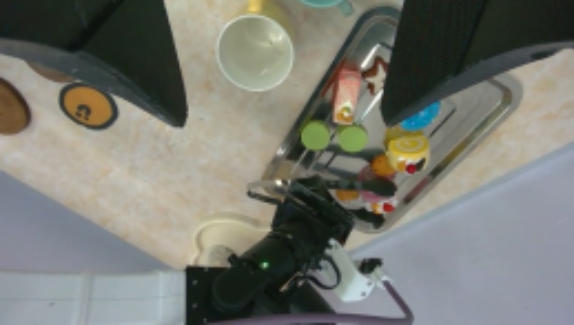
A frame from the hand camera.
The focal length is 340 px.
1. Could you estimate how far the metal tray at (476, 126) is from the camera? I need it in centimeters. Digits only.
49.4
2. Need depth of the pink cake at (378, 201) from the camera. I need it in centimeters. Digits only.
53.6
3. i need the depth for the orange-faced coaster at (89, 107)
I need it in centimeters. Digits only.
51.8
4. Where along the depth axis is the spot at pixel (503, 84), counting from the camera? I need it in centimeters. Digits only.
44.5
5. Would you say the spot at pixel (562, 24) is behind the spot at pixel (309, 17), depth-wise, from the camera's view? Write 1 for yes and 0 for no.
0
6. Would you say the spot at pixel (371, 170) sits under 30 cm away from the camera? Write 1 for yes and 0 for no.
0
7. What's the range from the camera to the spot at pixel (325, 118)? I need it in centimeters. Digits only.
50.5
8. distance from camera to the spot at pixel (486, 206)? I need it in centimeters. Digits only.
57.6
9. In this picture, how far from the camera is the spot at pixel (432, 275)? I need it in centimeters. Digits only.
57.6
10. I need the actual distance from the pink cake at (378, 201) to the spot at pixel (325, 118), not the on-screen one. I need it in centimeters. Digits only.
15.9
